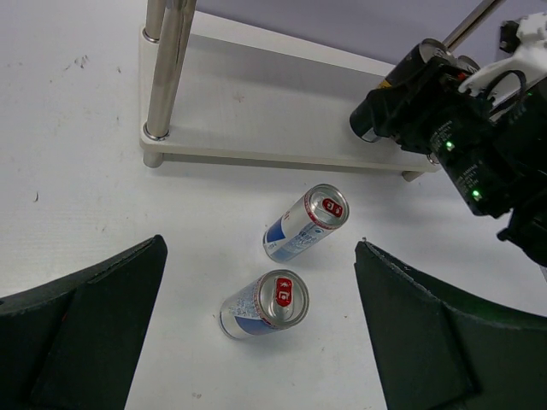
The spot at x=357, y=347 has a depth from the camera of 45 cm.
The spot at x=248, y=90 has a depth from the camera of 48 cm.
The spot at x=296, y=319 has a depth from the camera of 30 cm.
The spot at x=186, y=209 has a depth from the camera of 44 cm.
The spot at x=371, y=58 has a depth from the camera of 76 cm.
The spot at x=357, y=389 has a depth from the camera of 43 cm.
